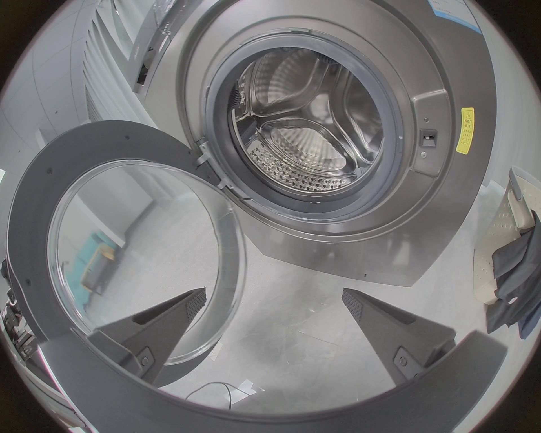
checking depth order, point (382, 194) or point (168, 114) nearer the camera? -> point (382, 194)
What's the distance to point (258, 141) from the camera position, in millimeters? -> 532
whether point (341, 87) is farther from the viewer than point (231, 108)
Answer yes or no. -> Yes.
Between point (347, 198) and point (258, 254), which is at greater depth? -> point (258, 254)
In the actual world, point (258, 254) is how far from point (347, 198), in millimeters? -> 544
